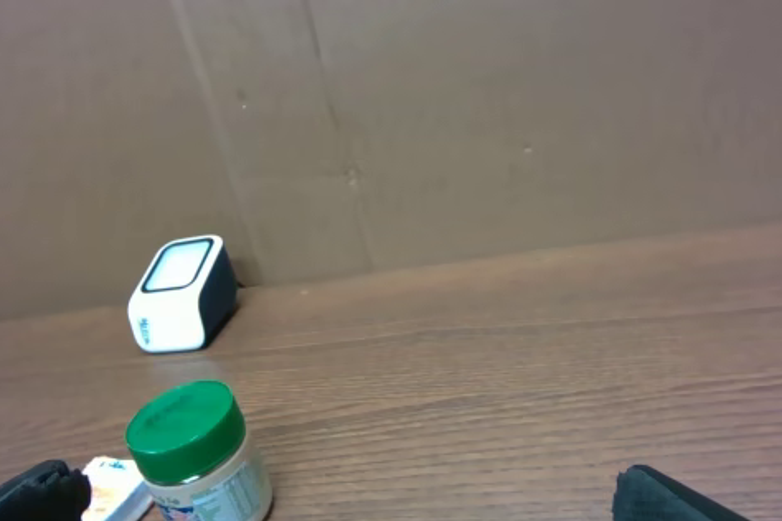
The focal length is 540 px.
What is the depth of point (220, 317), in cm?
60.8
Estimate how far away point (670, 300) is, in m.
0.452
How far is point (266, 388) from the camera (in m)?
0.479
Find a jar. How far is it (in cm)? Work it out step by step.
Location: (190, 445)
Opposite edges: (152, 492), (251, 443)
Apparent span = sqrt((251 - 152)**2 + (492 - 443)**2) = 110 px
Real span ~ 6.0 cm
Distance = focal length * real span / apparent span = 540 * 6.0 / 110 = 29.5 cm
